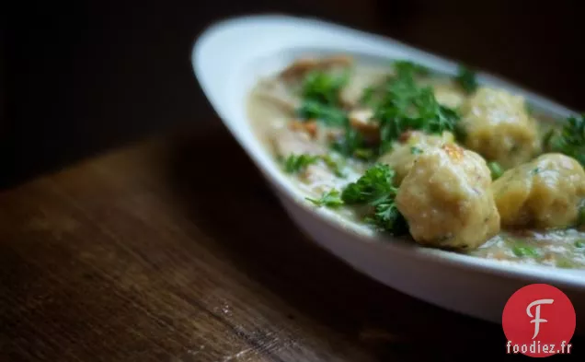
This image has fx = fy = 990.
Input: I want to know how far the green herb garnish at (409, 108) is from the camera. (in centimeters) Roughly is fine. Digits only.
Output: 46
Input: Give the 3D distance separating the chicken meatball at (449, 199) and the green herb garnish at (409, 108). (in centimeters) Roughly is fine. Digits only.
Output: 10
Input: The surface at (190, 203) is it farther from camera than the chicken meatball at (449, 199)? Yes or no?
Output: Yes.
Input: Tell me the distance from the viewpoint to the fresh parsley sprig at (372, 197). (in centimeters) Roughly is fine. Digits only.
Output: 39
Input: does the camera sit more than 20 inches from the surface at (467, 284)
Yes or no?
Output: No.
